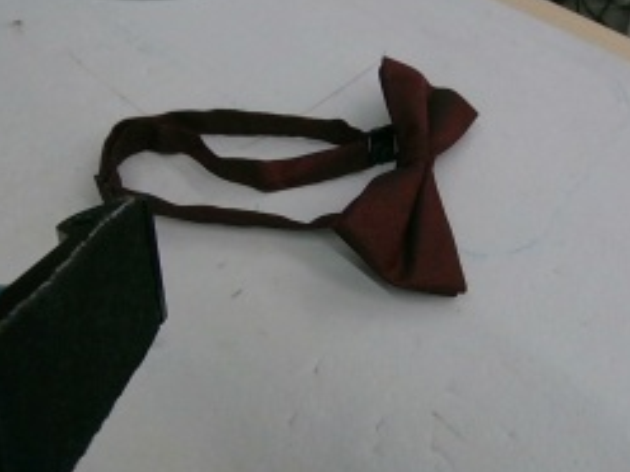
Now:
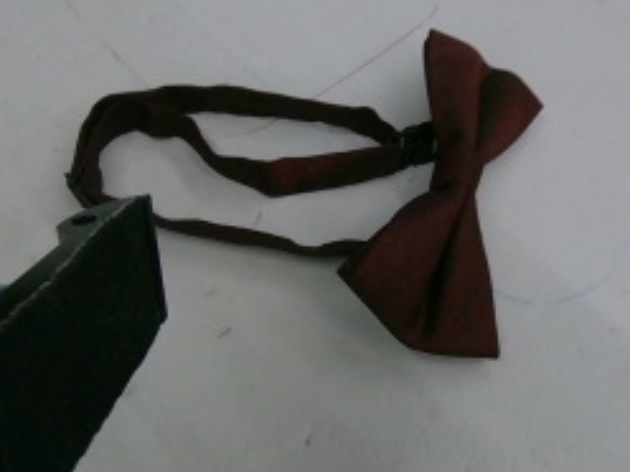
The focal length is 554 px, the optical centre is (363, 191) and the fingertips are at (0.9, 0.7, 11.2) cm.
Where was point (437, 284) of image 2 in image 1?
[410, 234]
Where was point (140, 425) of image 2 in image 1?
[172, 367]
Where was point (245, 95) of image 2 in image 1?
[237, 116]
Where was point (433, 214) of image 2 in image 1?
[400, 182]
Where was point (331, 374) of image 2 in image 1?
[329, 318]
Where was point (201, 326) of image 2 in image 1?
[216, 289]
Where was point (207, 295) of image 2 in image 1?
[218, 267]
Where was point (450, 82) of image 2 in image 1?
[403, 92]
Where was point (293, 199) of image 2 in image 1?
[283, 193]
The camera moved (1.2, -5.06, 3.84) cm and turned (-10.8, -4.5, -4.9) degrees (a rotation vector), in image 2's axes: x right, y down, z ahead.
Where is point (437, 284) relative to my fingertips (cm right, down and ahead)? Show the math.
Same point in image 1: (410, 234)
Lens distortion: small
Without the rotation = (410, 234) rotated by (10.8, 4.5, 4.9) degrees = (455, 135)
Shift in y = 135 − 284 = -149 px
Pixels from centre = 135 − 191 = -56 px
Depth = (focal length × move down − pixels from centre × move ahead) ÷ shift = (554 × (-5.06) − (-56) × 3.84) ÷ (-149) = (-2803.24 − (-215.04)) ÷ (-149) = -2588.2 ÷ (-149) = 17.4 cm
Right of the camera = (x − centre x) × depth ÷ focal length = (437 − 363) × 17.4 ÷ 554 = 2.3 cm
Down from the camera = (y − centre y) × depth ÷ focal length = (284 − 191) × 17.4 ÷ 554 = 2.9 cm
From the fingertips = (right, down, depth) − fingertips = (2.3, 2.9, 17.4) − (0.9, 0.7, 11.2) = (1.4, 2.2, 6.2) cm
Would the fingertips close on that exact spot? no
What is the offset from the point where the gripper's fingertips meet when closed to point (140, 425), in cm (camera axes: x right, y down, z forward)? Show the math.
Same point in image 1: (172, 367)
Lens distortion: small
Without the rotation = (172, 367) rotated by (10.8, 4.5, 4.9) degrees = (217, 241)
Shift in y = 241 − 425 = -184 px
Pixels from centre = 241 − 191 = 50 px
Depth = (focal length × move down − pixels from centre × move ahead) ÷ shift = (554 × (-5.06) − 50 × 3.84) ÷ (-184) = (-2803.24 − 192) ÷ (-184) = -2995.24 ÷ (-184) = 16.3 cm
Right of the camera = (x − centre x) × depth ÷ focal length = (140 − 363) × 16.3 ÷ 554 = -6.6 cm
Down from the camera = (y − centre y) × depth ÷ focal length = (425 − 191) × 16.3 ÷ 554 = 6.9 cm
From the fingertips = (right, down, depth) − fingertips = (-6.6, 6.9, 16.3) − (0.9, 0.7, 11.2) = (-7.5, 6.2, 5.1) cm
Would the fingertips close on that exact spot? no
